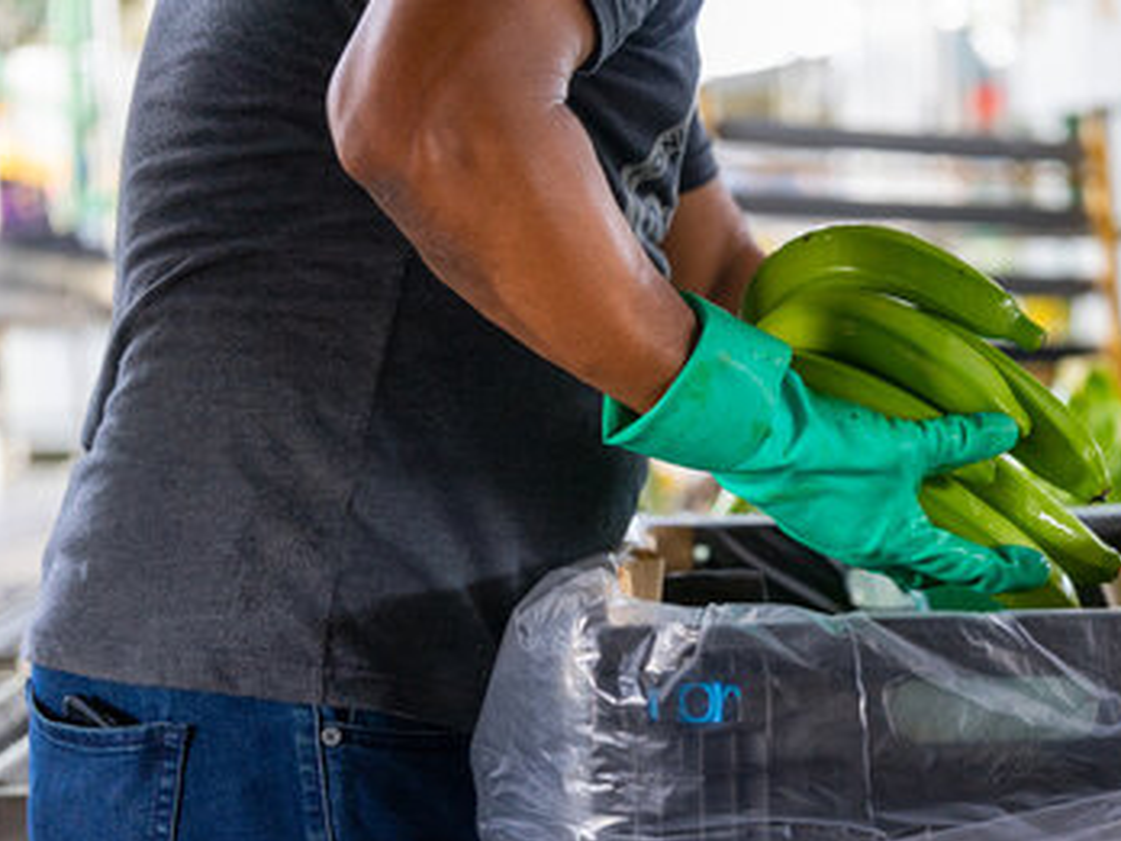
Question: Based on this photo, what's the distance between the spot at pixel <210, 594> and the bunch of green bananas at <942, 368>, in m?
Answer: 0.546 m

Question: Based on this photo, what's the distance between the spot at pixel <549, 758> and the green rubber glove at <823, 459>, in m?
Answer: 0.276 m

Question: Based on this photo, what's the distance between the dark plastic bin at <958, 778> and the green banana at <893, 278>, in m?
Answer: 0.391 m

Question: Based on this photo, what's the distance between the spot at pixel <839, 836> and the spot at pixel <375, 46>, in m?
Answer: 0.581 m

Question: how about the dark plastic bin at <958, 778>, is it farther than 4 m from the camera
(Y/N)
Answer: N

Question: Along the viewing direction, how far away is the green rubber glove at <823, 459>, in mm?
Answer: 1945 mm

